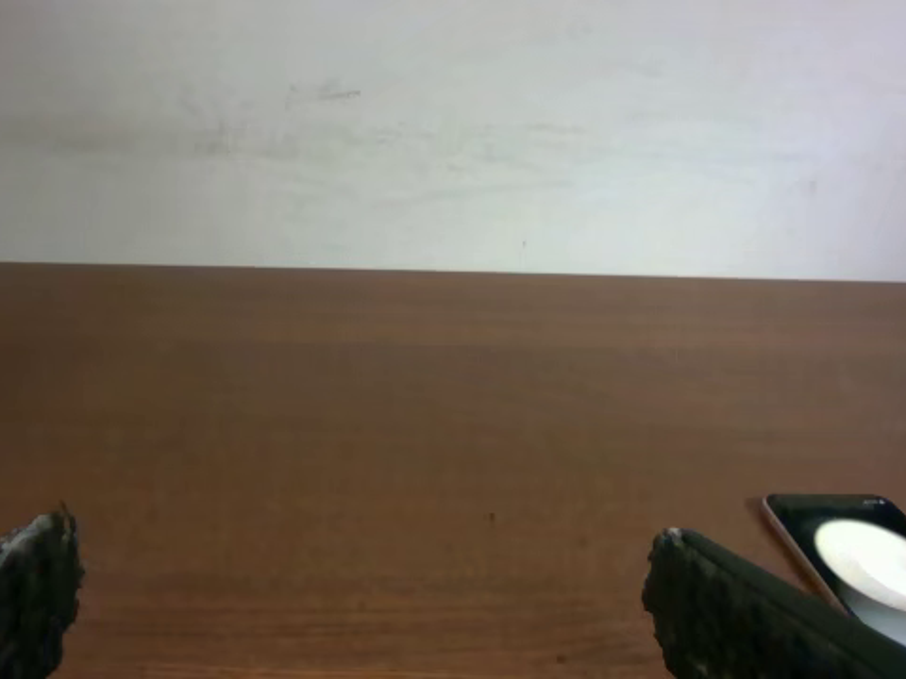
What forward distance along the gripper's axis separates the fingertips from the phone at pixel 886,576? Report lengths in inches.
roughly 5.8in
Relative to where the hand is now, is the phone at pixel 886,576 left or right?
right
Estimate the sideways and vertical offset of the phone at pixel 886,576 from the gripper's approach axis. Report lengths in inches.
right: 9.9in, down: 6.5in
